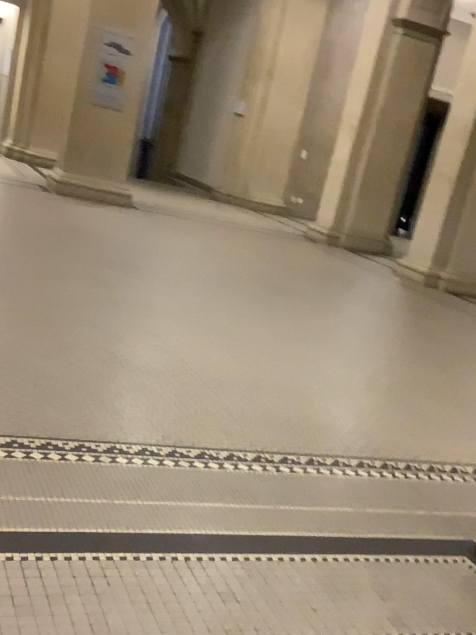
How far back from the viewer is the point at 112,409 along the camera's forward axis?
364 centimetres

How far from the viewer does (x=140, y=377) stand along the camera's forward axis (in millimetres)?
4140

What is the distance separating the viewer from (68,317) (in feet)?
15.9

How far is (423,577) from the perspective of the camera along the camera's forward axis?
276cm

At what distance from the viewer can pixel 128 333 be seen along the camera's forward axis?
4823 millimetres

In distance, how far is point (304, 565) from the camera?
2658 mm

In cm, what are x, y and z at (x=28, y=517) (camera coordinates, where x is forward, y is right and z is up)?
(254, -63, -60)

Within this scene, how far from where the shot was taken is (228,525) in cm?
281

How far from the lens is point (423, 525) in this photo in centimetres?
319

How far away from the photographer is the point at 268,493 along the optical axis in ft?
10.3
